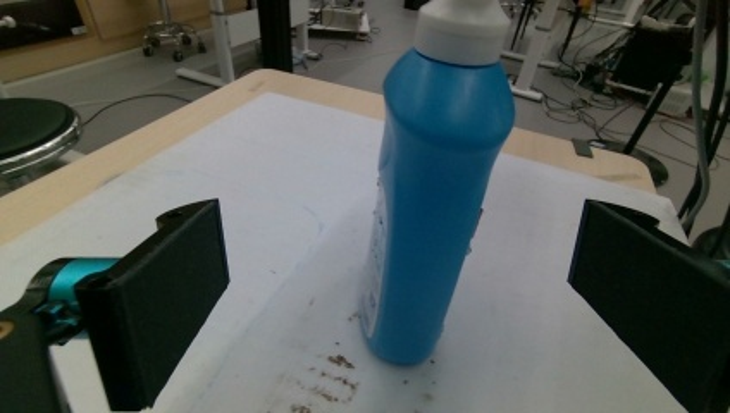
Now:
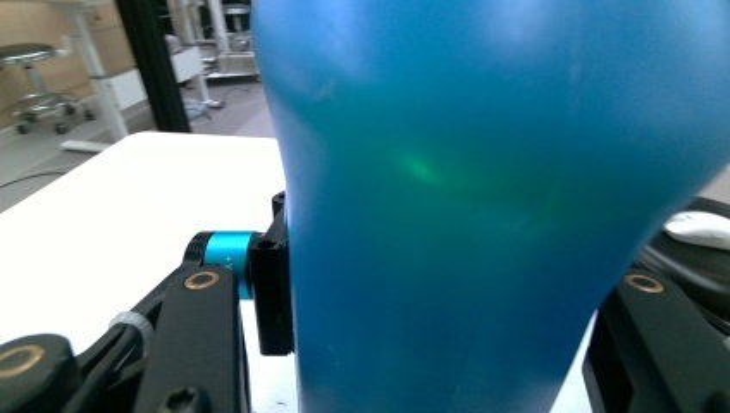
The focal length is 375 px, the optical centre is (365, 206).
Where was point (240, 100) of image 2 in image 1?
[336, 55]
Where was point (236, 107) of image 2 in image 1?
[332, 61]
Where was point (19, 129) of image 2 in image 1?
[145, 52]
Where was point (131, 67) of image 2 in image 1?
[247, 7]
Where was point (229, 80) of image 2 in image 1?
[329, 33]
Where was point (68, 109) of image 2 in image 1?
[184, 39]
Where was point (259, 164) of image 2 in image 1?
[370, 116]
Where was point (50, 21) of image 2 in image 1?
out of view
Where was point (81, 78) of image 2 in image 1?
[203, 11]
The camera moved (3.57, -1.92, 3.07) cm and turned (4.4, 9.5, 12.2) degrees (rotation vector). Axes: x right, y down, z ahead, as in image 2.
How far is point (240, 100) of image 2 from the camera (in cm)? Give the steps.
In image 1: (336, 55)
Lens distortion: small
Corrected for the turn = (336, 55) rotated by (-4.4, -9.5, -12.2) degrees = (245, 99)
Disparity in x = 245 - 240 = 5 px, too small to triangulate
Depth by eye ≈ 280.1 cm
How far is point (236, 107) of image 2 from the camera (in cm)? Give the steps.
In image 1: (332, 61)
Lens distortion: small
Corrected for the turn = (332, 61) rotated by (-4.4, -9.5, -12.2) degrees = (242, 105)
Disparity in x = 242 - 236 = 6 px, too small to triangulate
Depth by eye ≈ 267.2 cm
